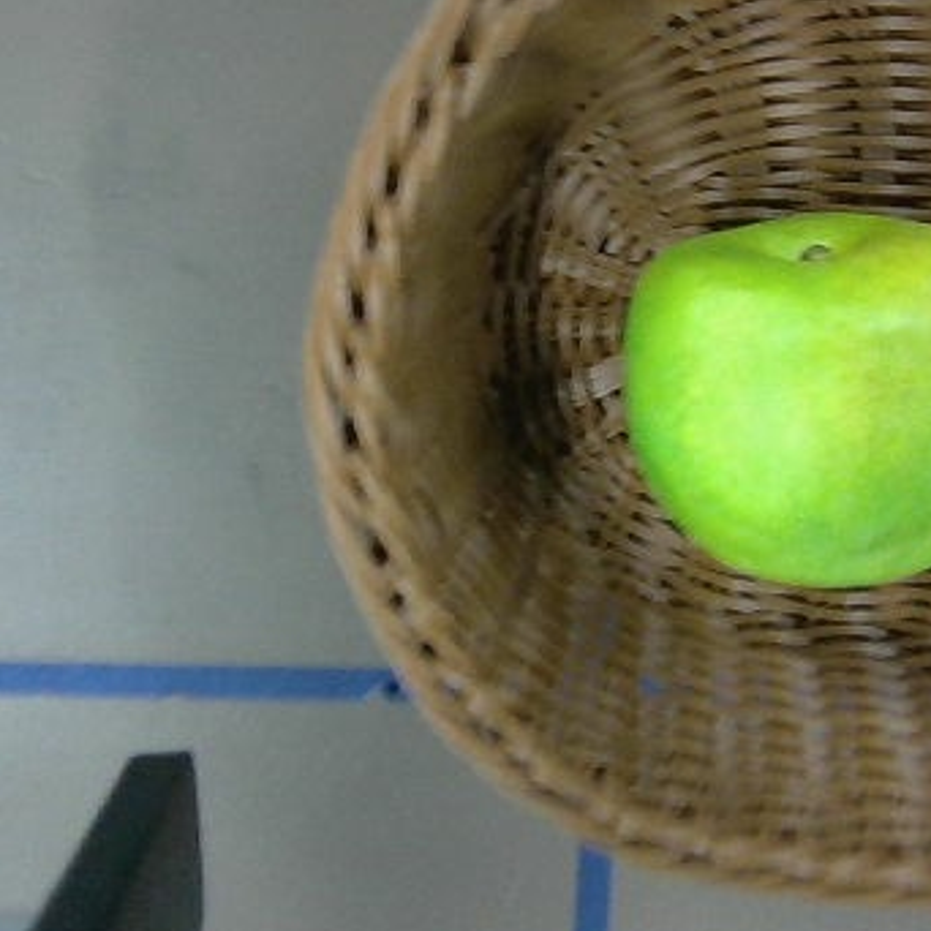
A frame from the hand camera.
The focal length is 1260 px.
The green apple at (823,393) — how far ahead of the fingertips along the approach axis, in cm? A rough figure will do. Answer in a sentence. I'd say 8 centimetres.
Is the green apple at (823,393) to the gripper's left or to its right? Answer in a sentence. I'm going with right.
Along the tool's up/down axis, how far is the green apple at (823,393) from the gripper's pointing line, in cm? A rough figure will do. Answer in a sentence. Go 4 centimetres up.
